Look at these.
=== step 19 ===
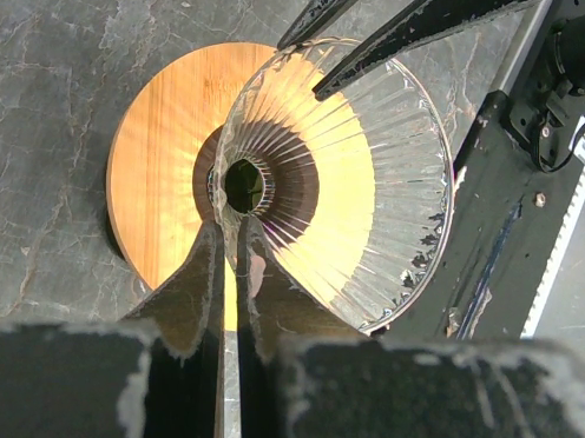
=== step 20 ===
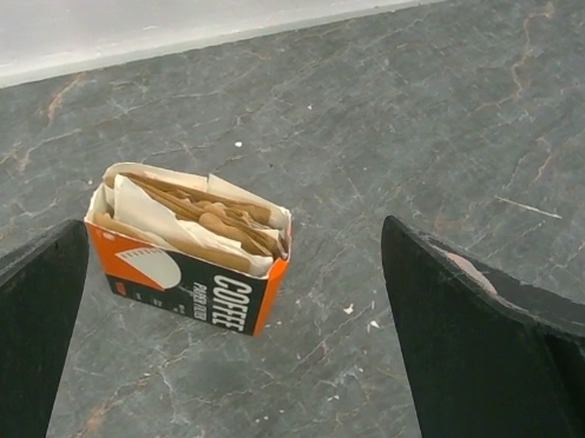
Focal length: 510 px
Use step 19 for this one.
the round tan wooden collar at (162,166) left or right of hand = left
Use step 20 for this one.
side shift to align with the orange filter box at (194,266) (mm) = left by 28
